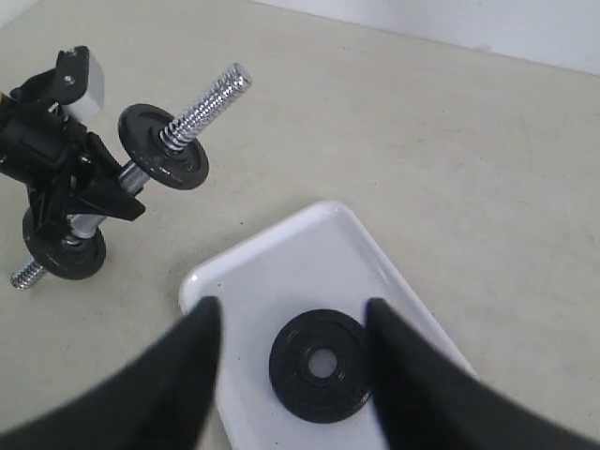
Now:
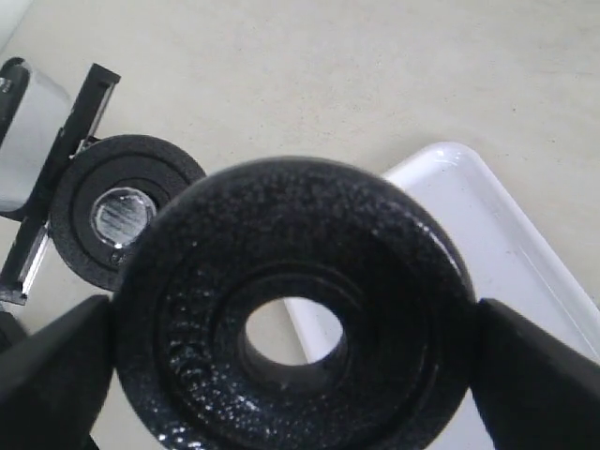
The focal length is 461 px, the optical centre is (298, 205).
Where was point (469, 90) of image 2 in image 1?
[344, 169]
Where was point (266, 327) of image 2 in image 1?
moved
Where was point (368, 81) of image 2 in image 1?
[272, 157]
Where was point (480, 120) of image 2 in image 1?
[351, 188]
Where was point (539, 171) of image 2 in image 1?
[390, 223]
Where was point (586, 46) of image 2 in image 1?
[419, 147]
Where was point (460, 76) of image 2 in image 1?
[338, 159]
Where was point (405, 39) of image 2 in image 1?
[300, 132]
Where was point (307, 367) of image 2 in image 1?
on the gripper
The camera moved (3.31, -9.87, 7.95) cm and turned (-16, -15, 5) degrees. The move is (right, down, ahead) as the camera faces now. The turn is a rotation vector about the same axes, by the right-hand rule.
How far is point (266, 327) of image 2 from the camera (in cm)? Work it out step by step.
In image 1: it moved, so can't triangulate
Estimated depth: about 9.7 cm
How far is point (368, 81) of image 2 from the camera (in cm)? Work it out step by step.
In image 1: (272, 157)
Lens distortion: small
Corrected for the turn = (272, 157) rotated by (16, 15, -5) degrees = (387, 13)
Disparity in y = 13 - 81 = -68 px
Pixels from centre = 13 - 205 = -192 px
Depth = (focal length * move down - pixels from centre * move ahead) / disparity = (461 * (-9.87) - (-192) * 7.95) / (-68) = (-4550.07 - (-1526.4)) / (-68) = -3023.67 / (-68) = 44.5 cm
